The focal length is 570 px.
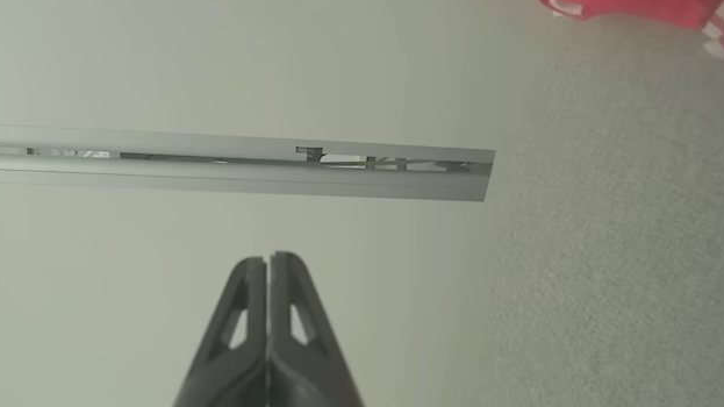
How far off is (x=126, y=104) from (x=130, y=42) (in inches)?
2.98

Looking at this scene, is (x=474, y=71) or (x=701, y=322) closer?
(x=701, y=322)

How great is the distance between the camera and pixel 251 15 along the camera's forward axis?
2.184 ft

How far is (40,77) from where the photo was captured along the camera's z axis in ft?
2.152

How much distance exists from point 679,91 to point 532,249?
13.1cm

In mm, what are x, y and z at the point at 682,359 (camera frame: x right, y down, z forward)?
(108, 54, 212)

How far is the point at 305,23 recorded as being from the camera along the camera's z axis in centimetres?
67.8

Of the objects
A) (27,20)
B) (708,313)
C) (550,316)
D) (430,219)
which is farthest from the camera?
(430,219)

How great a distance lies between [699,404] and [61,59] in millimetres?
696

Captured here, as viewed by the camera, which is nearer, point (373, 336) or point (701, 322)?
point (701, 322)

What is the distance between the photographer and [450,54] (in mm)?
713

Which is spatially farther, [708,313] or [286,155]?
[286,155]

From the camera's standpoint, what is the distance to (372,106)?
724mm

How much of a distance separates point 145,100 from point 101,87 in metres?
0.056

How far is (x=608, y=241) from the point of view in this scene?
26.3 centimetres

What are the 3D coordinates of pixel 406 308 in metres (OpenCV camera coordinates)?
(0.060, 0.148, 0.823)

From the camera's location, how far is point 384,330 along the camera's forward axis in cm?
83.3

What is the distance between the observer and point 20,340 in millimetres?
776

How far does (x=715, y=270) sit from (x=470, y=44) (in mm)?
552

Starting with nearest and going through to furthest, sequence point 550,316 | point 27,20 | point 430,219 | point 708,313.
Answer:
1. point 708,313
2. point 550,316
3. point 27,20
4. point 430,219

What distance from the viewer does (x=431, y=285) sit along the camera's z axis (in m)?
0.816

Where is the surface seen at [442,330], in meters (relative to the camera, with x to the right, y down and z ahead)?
(0.110, 0.180, 0.831)

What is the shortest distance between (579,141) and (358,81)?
17.41 inches
